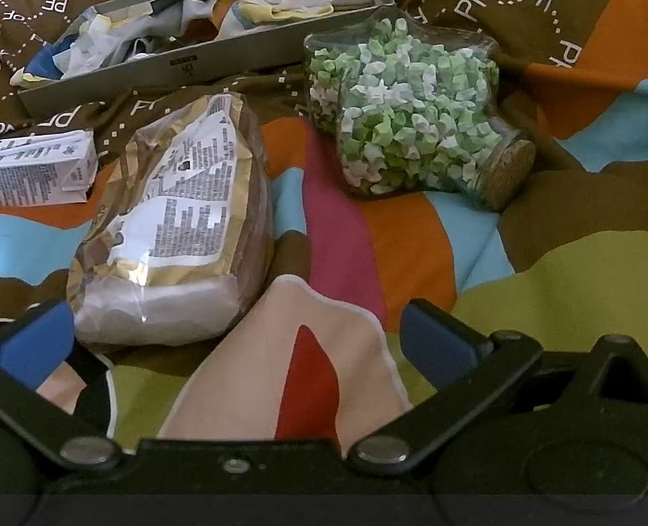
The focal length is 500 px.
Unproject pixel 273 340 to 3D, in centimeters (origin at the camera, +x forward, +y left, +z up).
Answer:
(20.6, 2.0, -3.3)

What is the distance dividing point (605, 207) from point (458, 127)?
0.10m

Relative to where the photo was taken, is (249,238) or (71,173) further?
(71,173)

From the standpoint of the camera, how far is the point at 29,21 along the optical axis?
50.9 cm

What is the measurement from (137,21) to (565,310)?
42.5cm

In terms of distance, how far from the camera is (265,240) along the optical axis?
241 mm

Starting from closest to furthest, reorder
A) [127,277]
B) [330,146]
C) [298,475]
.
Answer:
[298,475] → [127,277] → [330,146]

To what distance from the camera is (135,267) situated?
203 millimetres

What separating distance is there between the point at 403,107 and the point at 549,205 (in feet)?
0.35

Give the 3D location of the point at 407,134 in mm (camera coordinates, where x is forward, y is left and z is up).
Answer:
(283, -50, 74)

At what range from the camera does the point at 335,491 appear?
0.178ft

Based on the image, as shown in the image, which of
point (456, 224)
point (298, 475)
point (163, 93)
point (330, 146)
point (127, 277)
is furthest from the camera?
point (163, 93)

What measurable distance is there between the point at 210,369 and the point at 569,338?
154 millimetres

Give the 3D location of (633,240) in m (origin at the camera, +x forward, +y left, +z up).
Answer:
(0.224, -0.163, 0.005)

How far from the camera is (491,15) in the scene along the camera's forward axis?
0.40m

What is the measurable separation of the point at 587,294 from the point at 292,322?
137 millimetres

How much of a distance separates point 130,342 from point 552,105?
1.015 feet

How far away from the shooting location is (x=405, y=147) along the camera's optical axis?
0.29 meters

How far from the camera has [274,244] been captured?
0.832ft

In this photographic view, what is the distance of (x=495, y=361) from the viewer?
0.268ft

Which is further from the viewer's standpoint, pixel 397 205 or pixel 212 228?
pixel 397 205

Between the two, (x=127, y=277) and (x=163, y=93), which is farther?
(x=163, y=93)

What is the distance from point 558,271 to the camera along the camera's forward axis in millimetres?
227
